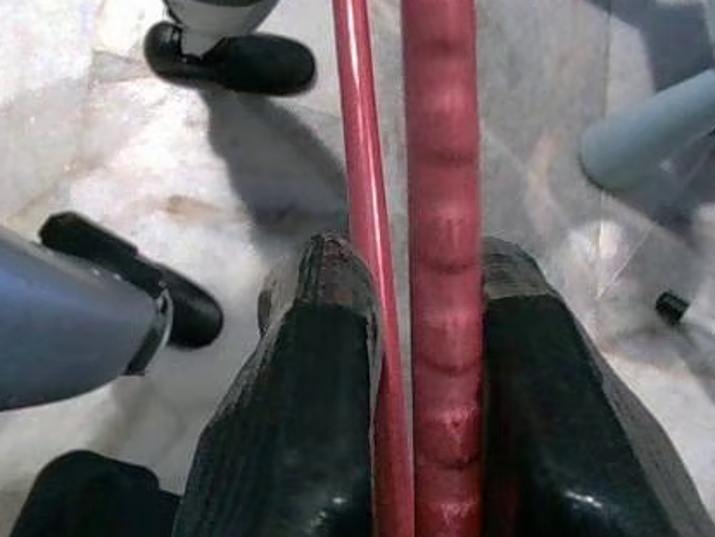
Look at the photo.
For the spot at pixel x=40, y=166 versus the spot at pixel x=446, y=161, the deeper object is the spot at pixel x=40, y=166.
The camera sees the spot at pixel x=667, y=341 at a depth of 821 mm.
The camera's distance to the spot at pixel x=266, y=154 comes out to 754 mm.
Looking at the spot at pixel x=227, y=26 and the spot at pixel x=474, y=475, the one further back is the spot at pixel x=227, y=26.
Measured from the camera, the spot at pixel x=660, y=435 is 63 mm away.
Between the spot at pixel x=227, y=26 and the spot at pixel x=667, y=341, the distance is 609 mm.
